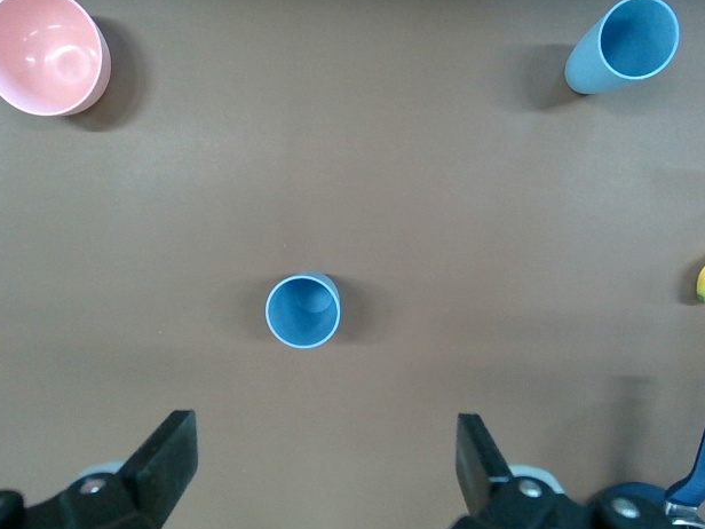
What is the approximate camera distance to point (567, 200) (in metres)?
0.547

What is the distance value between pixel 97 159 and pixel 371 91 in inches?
13.97

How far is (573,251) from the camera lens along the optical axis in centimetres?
55.5

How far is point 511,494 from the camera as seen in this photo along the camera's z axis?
0.335 feet

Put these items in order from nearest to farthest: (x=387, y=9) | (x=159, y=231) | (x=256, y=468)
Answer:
(x=387, y=9)
(x=159, y=231)
(x=256, y=468)

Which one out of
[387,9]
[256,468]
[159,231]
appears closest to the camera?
[387,9]

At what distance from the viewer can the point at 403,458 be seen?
59.8 centimetres

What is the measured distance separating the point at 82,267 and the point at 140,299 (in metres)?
0.085

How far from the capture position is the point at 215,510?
0.618m

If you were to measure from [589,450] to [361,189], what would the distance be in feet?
1.523

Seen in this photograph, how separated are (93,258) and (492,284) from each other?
518mm

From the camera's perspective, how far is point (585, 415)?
58.1cm

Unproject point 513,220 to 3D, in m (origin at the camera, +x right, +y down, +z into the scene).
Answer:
(0.202, -0.056, 0.552)

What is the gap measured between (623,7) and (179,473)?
537mm

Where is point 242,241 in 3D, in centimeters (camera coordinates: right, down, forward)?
(-14.1, -3.0, 56.8)

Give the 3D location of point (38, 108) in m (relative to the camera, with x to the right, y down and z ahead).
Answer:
(-0.365, -0.182, 0.515)

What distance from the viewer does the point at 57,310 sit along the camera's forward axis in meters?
0.588

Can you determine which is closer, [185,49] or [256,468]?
[185,49]

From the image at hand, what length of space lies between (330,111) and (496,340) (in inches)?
14.14

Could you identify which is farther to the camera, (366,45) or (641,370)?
(641,370)

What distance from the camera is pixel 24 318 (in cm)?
59.1

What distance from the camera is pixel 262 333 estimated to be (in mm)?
583

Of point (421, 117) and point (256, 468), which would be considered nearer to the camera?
point (421, 117)
